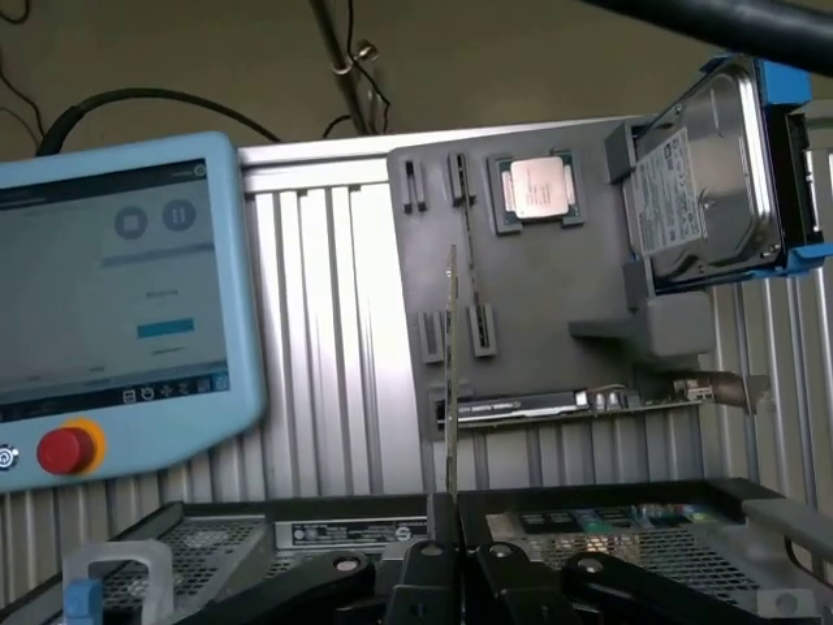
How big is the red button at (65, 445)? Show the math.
Physical size ≈ 2.9 cm
Edges: (65, 427), (65, 474)
Size in the image = 474 − 427 = 47 px
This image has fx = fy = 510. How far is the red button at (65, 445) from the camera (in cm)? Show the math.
Depth = focal length × physical size ÷ size in the image = 510 × 2.9 ÷ 47 = 31.5 cm
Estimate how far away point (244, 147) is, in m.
0.387
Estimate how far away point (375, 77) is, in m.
1.275
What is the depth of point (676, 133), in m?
0.288
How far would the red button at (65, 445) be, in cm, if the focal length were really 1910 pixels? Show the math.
Depth = focal length × physical size ÷ size in the image = 1910 × 2.9 ÷ 47 = 117.9 cm
